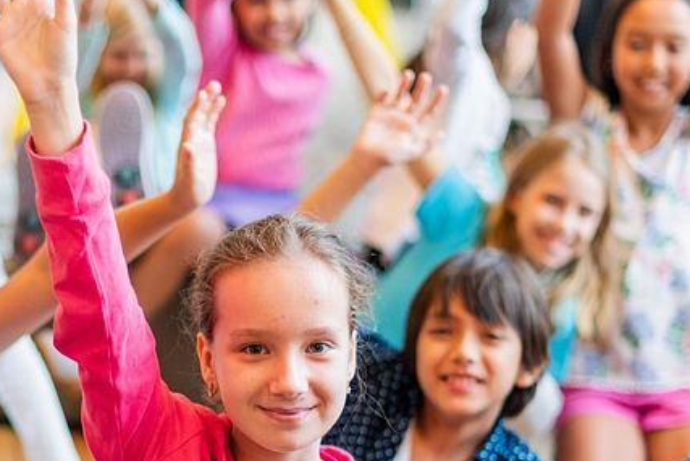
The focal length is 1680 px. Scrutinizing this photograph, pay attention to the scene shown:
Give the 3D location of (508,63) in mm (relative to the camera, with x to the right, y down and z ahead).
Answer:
(393, -402, 4163)

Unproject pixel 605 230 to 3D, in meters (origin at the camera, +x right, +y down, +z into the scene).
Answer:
(0.46, 0.00, 3.03)

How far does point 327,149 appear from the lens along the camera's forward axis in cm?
531

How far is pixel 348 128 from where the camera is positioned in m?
5.40

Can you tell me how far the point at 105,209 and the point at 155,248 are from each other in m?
1.25

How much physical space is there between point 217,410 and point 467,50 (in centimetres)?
188

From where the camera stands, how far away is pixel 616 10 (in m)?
3.13

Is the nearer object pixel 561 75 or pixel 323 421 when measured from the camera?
pixel 323 421

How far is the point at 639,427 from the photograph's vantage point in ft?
10.1

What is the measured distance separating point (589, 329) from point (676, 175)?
315 mm

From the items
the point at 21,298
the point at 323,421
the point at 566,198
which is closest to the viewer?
the point at 323,421

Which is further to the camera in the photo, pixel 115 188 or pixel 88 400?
pixel 115 188

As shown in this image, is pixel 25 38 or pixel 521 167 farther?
pixel 521 167

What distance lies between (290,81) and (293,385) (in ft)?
7.50

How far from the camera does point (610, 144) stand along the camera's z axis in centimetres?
311

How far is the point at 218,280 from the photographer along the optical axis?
1.65 m

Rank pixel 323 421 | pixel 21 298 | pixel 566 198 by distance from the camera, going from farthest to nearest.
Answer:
pixel 566 198 → pixel 21 298 → pixel 323 421

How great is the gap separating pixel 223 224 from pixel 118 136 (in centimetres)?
27

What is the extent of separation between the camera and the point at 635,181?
10.1 ft

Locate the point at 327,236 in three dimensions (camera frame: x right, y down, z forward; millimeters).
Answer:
(-18, 7, 1692)

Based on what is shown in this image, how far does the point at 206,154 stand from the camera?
1.94 meters

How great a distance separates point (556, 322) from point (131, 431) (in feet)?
4.71

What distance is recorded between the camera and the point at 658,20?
3.04m
